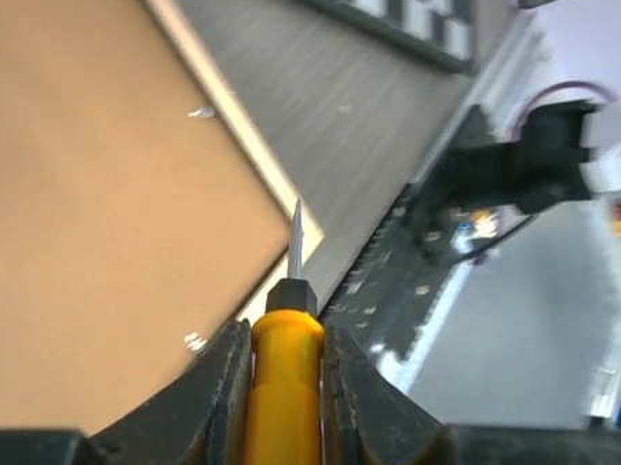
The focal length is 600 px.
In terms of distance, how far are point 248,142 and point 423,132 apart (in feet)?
0.811

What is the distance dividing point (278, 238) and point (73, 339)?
0.169 metres

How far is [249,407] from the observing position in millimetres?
115

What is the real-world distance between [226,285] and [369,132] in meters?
0.218

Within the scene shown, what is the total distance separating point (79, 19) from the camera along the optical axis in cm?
34.5

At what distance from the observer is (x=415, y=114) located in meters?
0.599

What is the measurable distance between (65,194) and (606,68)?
2.388ft

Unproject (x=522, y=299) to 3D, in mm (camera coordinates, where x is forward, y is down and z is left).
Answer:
(732, 82, -259)

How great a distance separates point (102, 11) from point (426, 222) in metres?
0.350

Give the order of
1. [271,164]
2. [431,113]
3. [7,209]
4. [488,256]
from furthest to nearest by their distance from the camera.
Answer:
[488,256]
[431,113]
[271,164]
[7,209]

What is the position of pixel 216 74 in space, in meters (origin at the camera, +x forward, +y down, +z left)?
(0.402, -0.105, 0.063)

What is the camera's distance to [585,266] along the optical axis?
0.879 meters

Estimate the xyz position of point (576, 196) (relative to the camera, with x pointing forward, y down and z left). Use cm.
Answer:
(52.4, -3.1, -23.0)

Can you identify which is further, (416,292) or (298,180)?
(416,292)

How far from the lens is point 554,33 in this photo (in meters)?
0.803

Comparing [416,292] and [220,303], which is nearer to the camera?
[220,303]

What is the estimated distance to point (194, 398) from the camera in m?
0.091

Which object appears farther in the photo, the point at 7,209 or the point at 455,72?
the point at 455,72

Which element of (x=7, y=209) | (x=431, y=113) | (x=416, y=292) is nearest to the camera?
(x=7, y=209)

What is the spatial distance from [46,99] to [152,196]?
0.082m

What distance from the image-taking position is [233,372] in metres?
0.105

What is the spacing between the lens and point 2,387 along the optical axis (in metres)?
0.298

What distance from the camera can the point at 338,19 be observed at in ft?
1.715
